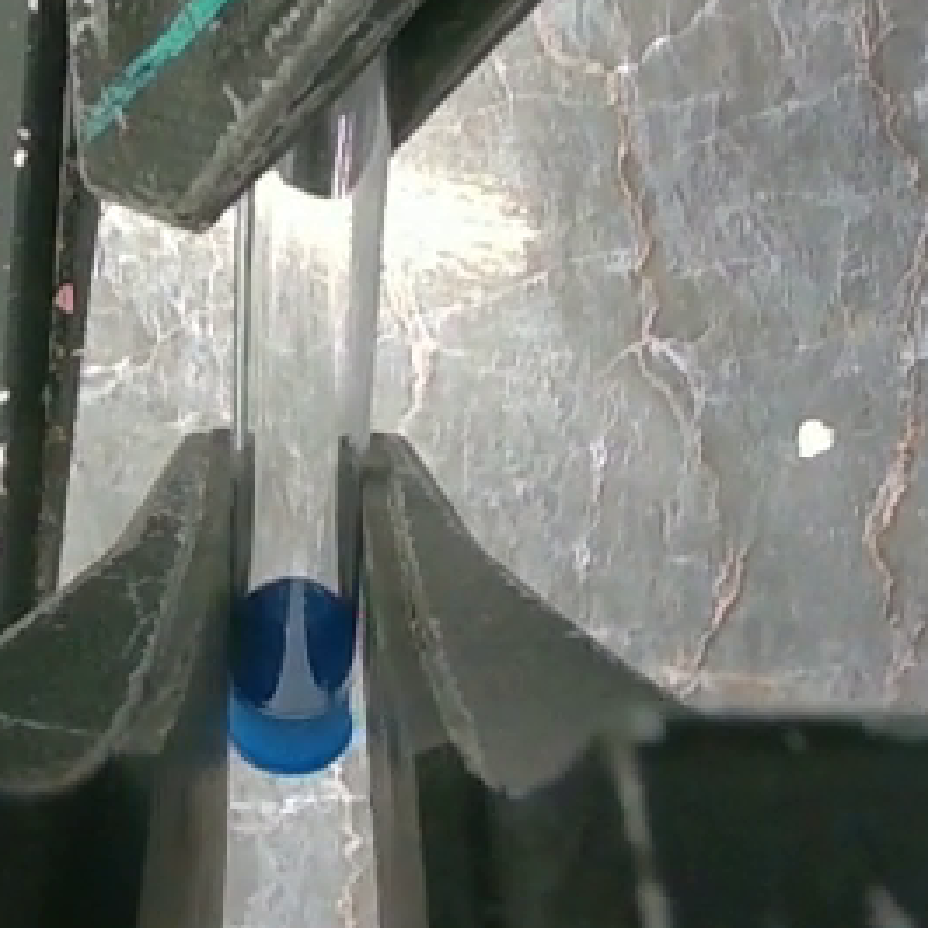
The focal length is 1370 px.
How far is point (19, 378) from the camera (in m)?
0.303
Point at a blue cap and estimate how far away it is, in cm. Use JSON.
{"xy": [291, 622], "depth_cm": 12.4}
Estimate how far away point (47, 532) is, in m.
0.310
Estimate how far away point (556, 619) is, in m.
0.093
